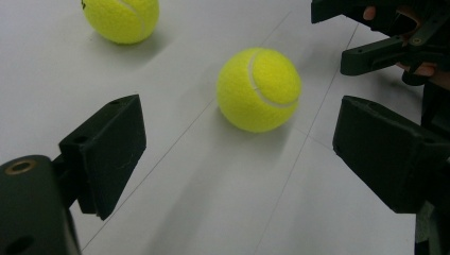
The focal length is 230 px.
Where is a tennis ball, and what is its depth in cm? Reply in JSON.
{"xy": [258, 80], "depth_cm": 15.8}
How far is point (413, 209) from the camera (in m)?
0.070
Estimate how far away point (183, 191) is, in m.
0.168
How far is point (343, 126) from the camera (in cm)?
9.3
